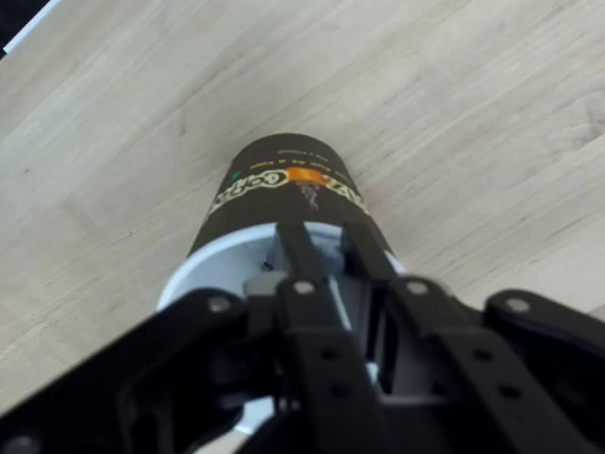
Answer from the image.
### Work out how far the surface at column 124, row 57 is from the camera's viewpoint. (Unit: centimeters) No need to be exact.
26 cm

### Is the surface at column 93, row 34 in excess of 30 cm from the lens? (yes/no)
No

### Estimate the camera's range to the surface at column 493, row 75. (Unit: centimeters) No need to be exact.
27 cm

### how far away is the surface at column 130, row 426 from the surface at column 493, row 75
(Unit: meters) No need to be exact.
0.23 m

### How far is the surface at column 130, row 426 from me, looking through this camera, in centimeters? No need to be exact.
9 cm

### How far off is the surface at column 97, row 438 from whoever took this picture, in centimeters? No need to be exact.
8 cm

